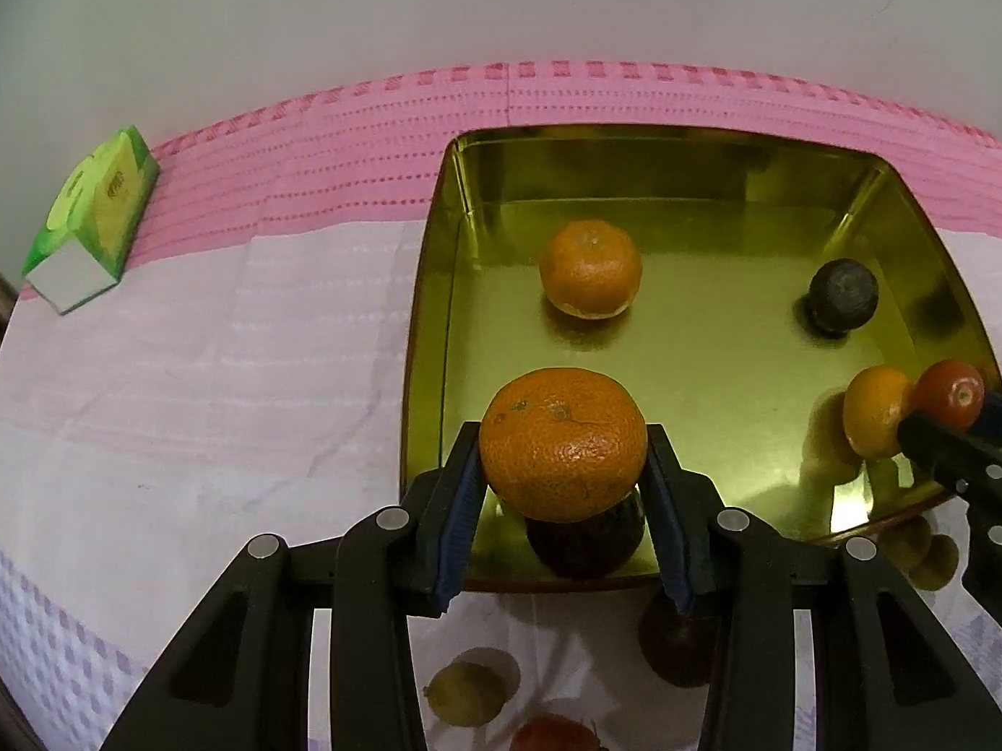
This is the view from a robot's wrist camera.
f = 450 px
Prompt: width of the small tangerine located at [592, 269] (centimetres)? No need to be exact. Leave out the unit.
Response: 4

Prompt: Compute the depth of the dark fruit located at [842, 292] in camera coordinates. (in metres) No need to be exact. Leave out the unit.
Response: 0.17

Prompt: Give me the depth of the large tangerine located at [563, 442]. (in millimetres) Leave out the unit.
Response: 96

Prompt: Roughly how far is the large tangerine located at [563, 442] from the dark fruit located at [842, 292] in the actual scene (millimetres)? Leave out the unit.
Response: 157

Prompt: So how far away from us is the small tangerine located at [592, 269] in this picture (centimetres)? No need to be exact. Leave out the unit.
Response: 17

